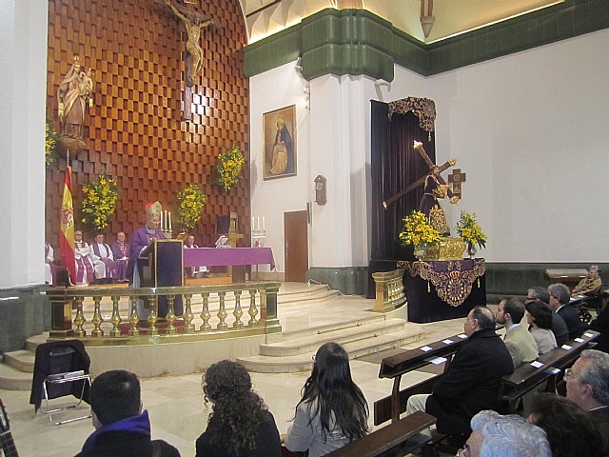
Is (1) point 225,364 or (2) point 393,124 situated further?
(2) point 393,124

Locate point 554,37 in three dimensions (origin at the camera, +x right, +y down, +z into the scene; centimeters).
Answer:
(556, -425, 1211)

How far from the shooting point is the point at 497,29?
13.0m

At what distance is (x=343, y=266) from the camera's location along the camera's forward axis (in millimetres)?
12156

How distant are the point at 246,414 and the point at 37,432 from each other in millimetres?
3025

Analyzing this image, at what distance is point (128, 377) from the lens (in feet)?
7.54

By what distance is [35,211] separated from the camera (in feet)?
23.8

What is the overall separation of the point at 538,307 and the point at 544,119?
915cm

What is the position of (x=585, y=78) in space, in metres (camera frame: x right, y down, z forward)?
(6.09, -3.25, 11.79)

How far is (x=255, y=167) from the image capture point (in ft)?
47.1

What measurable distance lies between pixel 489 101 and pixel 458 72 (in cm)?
121

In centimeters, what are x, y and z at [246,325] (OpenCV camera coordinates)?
(-78, 131, 736)

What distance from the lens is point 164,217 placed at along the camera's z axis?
494 inches

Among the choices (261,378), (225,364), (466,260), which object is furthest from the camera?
(466,260)

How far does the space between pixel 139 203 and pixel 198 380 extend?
6906 mm

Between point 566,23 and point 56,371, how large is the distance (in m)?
12.1

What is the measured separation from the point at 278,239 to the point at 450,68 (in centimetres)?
619

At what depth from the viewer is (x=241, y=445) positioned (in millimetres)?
2199

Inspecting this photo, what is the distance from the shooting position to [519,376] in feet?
11.2

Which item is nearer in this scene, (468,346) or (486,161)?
(468,346)

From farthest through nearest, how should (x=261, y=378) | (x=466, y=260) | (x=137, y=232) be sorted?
1. (x=466, y=260)
2. (x=137, y=232)
3. (x=261, y=378)

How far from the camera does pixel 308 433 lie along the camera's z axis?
2695 mm
